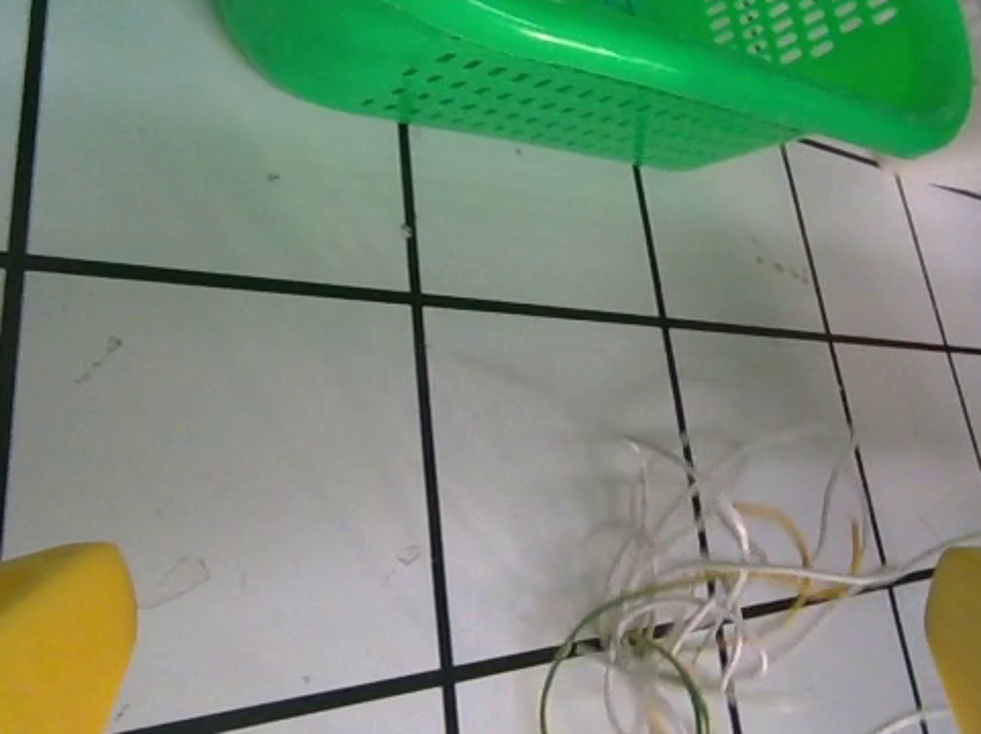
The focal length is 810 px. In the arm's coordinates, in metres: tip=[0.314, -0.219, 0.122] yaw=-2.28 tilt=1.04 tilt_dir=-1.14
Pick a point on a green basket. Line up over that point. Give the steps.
Green basket: pixel (582, 33)
Where the gripper would land: (224, 622)
Offset right in the picture ~ 0.022 m
Offset up in the picture ~ 0.105 m
Picture right, in the arm's axes = (cos(yaw), sin(yaw)) = (cos(-2.28), sin(-2.28)) = (-0.651, -0.759)
Picture up, in the arm's axes = (-sin(yaw), cos(yaw)) = (0.759, -0.651)
Move = offset right * picture right + offset up * picture up = 0.022 * (-0.651, -0.759) + 0.105 * (0.759, -0.651) = (0.065, -0.085) m
Goal = tip + move = (0.314, -0.219) + (0.065, -0.085) = (0.379, -0.304) m
Length of the move = sqrt(0.065**2 + (-0.085)**2) = 0.107 m
Already lined up (within 0.02 m)? 0.107 >= 0.02, so no
